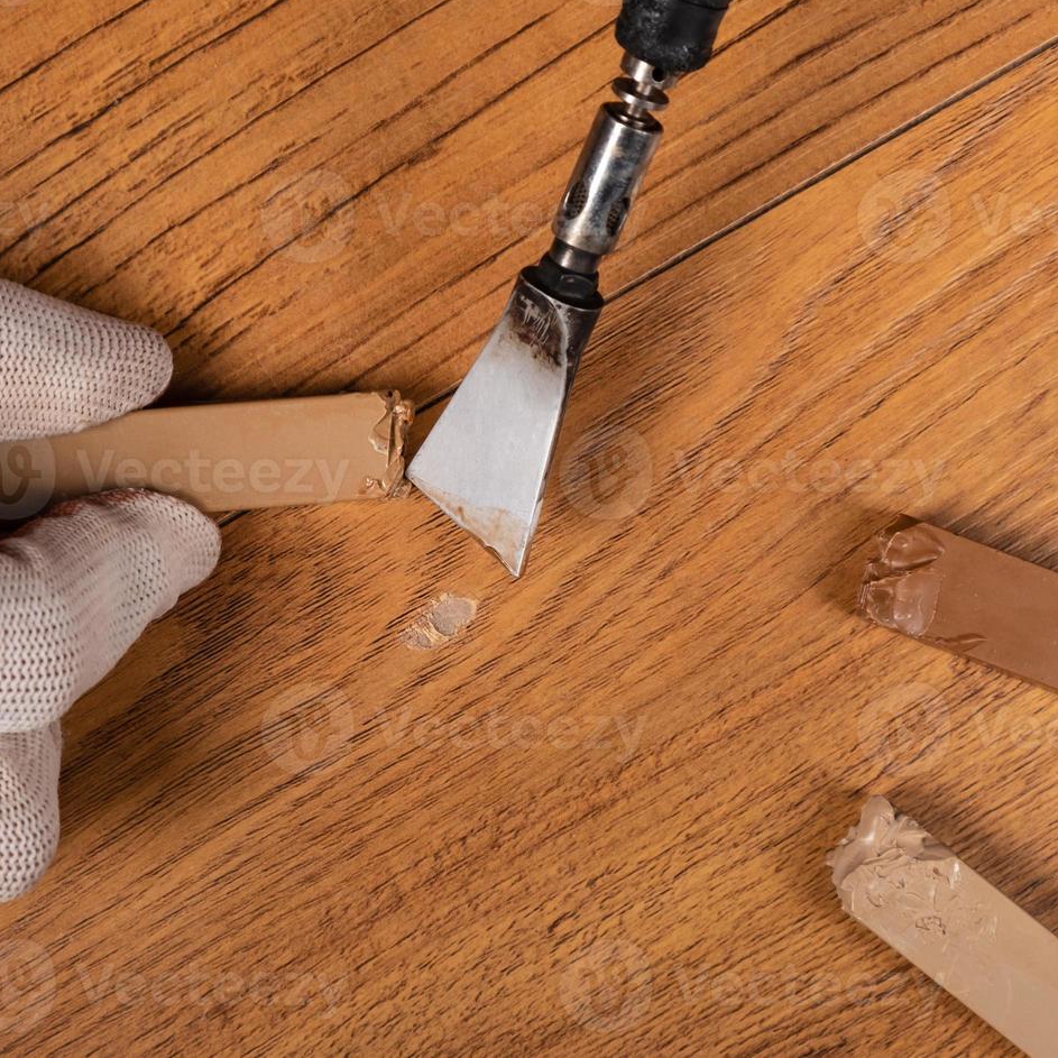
What's the metal shaft of tool at (610, 171)'s width? Give it in cm. Return JSON.
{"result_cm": 0.9}
Can you estimate how far the metal shaft of tool at (610, 171) is from the beige wax stick at (149, 458)? Give it in cm. Return JSON.
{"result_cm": 9.2}
What distance separates the beige wax stick at (149, 458) from the camera? Give it in cm. Return JSON.
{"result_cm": 25.6}
